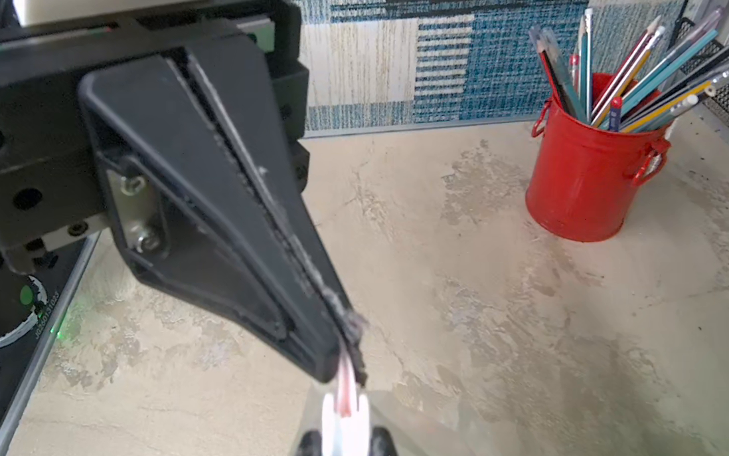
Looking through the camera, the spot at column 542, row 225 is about 0.46 meters away.
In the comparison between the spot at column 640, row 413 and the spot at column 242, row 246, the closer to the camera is the spot at column 242, row 246.
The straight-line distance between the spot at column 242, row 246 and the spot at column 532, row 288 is 0.36 meters.
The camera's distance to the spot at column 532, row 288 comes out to 0.41 meters.
